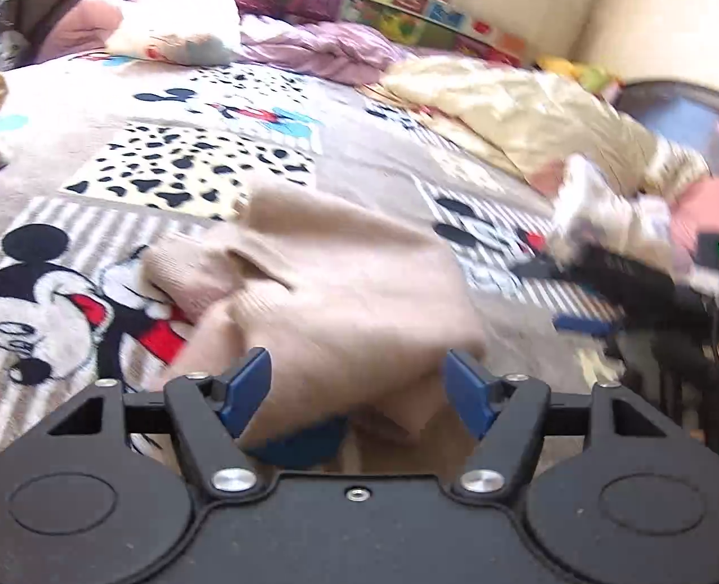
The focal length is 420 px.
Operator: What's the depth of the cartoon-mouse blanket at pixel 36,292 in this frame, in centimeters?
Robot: approximately 23.6 centimeters
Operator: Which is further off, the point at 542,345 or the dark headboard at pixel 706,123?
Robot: the dark headboard at pixel 706,123
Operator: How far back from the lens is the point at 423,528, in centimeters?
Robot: approximately 5.2 centimeters
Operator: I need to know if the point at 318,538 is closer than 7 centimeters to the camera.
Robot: yes
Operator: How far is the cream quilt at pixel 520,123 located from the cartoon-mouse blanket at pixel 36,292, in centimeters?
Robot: approximately 96.2 centimeters
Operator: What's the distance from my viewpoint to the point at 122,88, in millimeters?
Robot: approximately 564 millimeters
